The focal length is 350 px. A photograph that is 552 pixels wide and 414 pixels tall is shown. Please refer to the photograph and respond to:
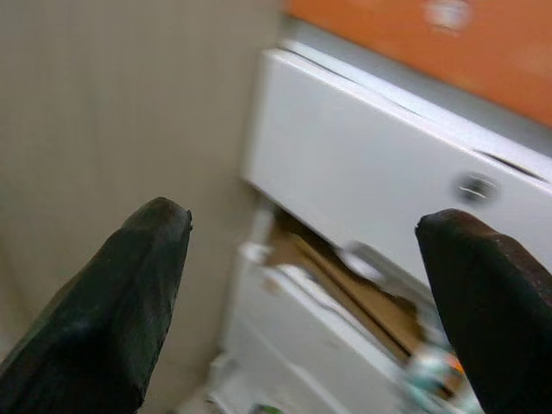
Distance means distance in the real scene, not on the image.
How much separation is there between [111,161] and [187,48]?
0.354ft

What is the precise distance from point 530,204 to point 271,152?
0.793 ft

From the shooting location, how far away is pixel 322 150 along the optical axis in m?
0.346

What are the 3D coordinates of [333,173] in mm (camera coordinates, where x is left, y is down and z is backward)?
(-55, -28, -348)

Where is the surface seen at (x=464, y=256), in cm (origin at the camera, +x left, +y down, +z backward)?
(-4.1, 1.2, -7.8)

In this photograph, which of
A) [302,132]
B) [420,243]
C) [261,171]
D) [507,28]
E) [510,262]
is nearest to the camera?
[510,262]

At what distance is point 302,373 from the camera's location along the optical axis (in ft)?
1.820

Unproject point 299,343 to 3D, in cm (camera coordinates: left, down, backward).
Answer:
(-3.3, 21.2, -52.6)

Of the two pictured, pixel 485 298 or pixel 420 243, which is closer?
pixel 485 298

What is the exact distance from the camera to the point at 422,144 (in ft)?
0.920

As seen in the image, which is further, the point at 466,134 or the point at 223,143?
the point at 223,143

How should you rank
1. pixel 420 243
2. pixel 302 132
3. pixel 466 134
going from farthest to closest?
pixel 302 132 > pixel 466 134 > pixel 420 243

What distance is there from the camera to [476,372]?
7.6cm

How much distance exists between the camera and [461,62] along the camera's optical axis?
0.254 m

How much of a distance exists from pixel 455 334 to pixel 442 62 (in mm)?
239

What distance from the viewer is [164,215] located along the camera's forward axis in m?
0.083

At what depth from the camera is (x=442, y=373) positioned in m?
0.382

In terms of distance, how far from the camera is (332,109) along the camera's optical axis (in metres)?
0.319

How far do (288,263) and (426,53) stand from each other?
0.325 metres

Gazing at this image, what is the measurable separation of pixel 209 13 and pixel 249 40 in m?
0.056

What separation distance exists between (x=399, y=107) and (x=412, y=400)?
336 millimetres

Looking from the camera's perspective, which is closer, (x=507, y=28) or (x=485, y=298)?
(x=485, y=298)

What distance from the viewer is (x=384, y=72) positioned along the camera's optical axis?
0.985ft
